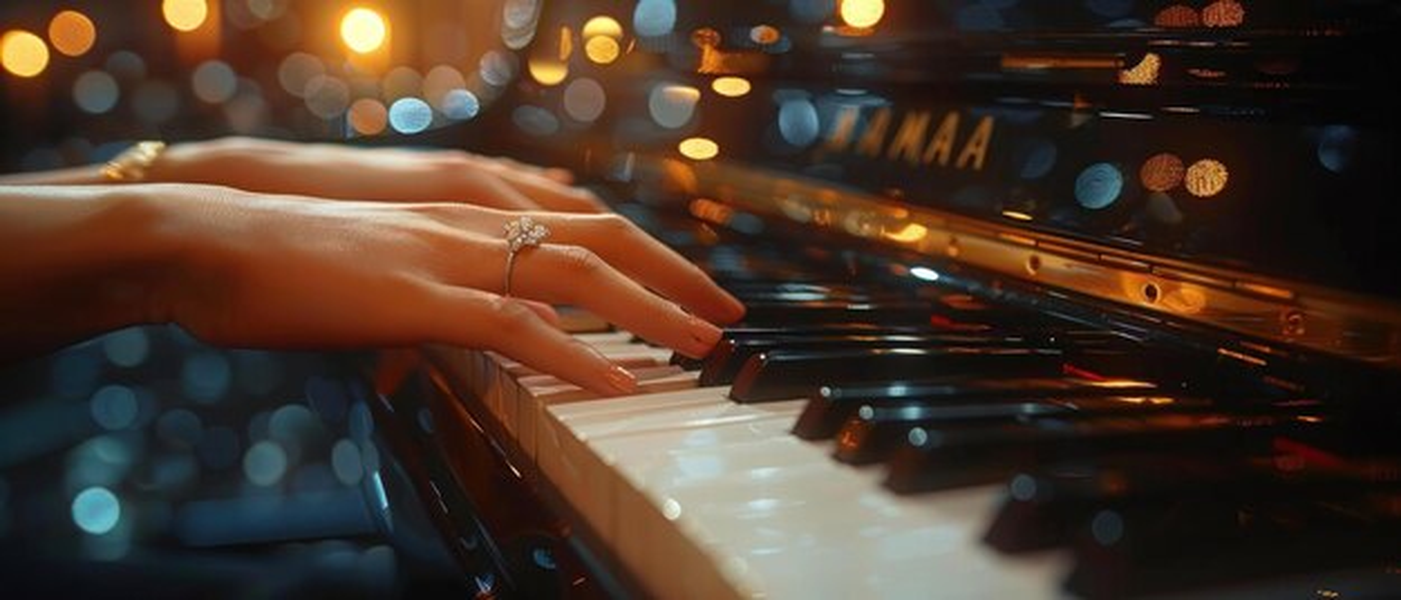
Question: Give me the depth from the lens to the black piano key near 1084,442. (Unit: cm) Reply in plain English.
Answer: The z-distance from the camera to the black piano key near 1084,442 is 27.4 centimeters.

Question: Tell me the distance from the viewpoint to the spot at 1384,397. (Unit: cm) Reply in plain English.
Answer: The spot at 1384,397 appears at a camera distance of 28.7 centimeters.

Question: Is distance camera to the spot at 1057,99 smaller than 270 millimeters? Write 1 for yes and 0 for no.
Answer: 0

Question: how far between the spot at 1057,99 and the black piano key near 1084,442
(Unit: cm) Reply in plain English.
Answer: The distance separating the spot at 1057,99 and the black piano key near 1084,442 is roughly 13.3 centimeters.

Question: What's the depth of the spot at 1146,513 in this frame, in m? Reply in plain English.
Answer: The z-distance from the camera to the spot at 1146,513 is 0.246 meters.

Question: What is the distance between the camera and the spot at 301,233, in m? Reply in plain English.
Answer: Measured from the camera, the spot at 301,233 is 0.368 meters away.

